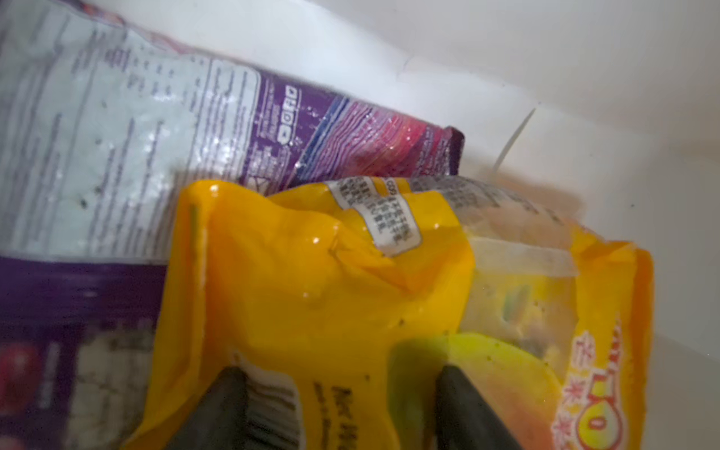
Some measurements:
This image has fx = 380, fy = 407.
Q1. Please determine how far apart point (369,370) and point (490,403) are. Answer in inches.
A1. Approximately 1.5in.

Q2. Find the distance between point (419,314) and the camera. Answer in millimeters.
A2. Approximately 91mm.

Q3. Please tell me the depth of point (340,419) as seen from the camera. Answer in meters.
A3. Approximately 0.086m.

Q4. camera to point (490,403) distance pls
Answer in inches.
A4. Approximately 4.1in.

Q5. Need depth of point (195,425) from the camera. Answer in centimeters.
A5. Approximately 7.6cm.

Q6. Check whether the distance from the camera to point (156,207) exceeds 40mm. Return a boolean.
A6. True

